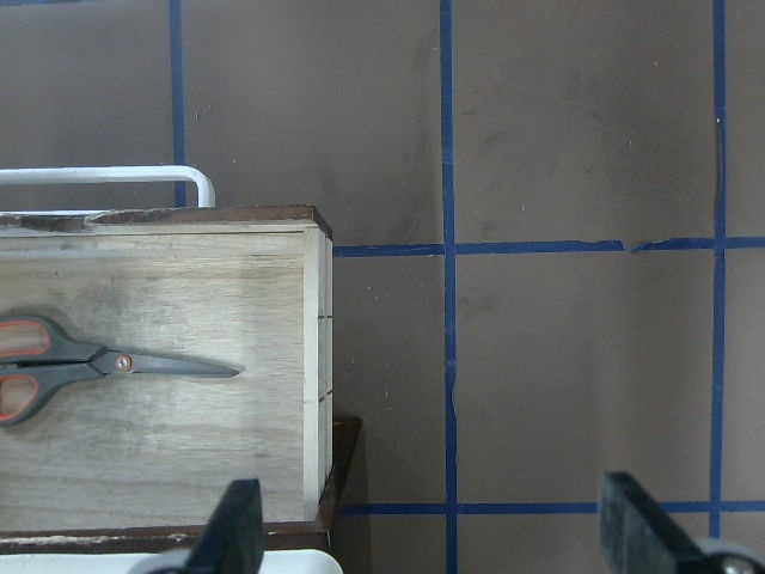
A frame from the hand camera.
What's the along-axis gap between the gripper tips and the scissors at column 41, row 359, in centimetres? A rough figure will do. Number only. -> 23
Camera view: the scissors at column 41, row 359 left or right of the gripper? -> left
